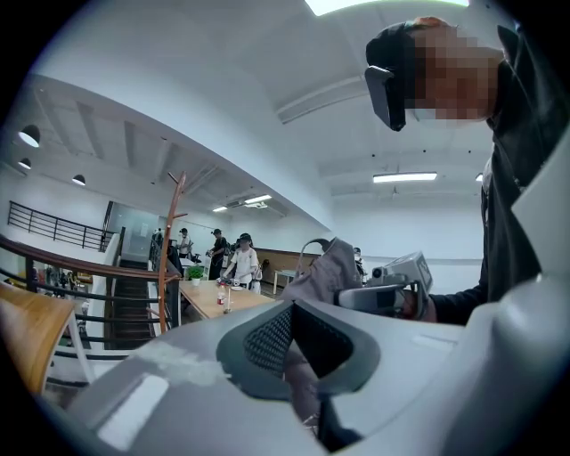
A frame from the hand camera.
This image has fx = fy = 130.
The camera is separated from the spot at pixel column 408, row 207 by 3.0 m.
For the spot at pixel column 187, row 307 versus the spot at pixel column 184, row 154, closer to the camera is the spot at pixel column 187, row 307.
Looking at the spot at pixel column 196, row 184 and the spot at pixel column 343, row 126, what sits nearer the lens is the spot at pixel column 343, row 126.
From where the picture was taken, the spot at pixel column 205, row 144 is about 1.0 m away.
